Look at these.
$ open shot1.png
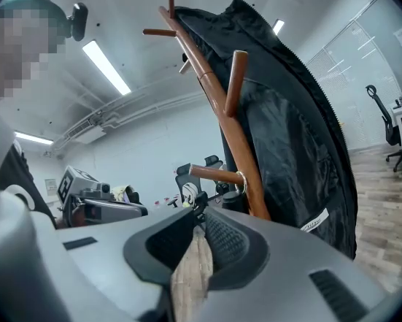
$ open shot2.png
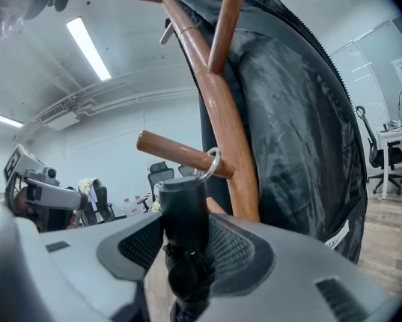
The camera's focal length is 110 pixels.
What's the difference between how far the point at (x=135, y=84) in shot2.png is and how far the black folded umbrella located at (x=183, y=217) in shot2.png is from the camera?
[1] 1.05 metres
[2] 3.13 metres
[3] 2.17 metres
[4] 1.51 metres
3
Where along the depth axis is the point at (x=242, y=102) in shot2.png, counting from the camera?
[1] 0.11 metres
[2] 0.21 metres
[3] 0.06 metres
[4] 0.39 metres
1
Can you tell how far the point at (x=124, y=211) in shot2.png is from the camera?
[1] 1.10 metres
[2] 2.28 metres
2
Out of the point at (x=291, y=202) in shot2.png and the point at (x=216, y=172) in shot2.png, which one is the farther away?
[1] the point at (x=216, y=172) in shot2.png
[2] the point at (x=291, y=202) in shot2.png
1
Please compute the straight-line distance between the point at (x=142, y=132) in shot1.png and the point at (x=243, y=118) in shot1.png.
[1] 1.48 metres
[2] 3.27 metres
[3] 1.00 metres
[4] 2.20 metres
2
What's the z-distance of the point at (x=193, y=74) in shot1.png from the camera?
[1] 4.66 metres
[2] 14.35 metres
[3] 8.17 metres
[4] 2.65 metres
4
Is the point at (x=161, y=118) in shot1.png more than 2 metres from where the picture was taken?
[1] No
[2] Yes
2
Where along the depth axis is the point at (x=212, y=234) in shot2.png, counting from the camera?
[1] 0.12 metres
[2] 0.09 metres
2
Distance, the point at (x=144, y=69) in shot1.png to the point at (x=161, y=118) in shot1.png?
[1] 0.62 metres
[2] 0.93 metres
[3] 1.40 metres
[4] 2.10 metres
3
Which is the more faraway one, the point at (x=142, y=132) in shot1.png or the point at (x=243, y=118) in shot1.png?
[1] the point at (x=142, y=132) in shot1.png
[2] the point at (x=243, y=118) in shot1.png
1
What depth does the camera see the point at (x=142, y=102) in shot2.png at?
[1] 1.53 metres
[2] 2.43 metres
2
